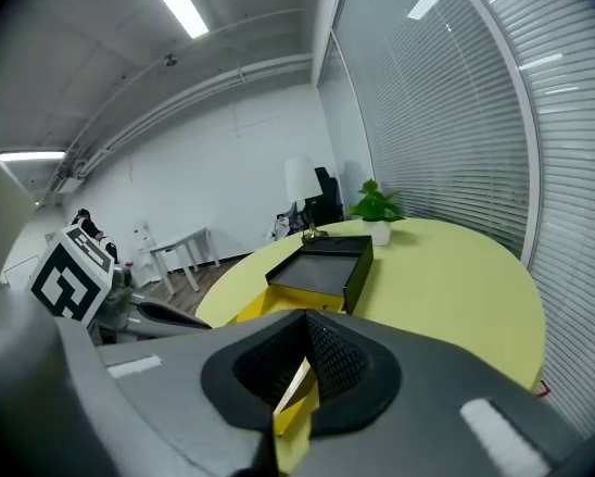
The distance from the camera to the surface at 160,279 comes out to 2.82 metres.
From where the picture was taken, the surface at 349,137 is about 1.45 metres away.
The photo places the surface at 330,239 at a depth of 0.51 metres.
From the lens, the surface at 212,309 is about 0.44 metres away.
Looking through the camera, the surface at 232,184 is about 2.51 metres away.
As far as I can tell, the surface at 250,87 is 2.00 metres from the camera.
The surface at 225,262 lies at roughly 2.92 metres from the camera.
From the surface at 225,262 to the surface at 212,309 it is 2.72 metres.
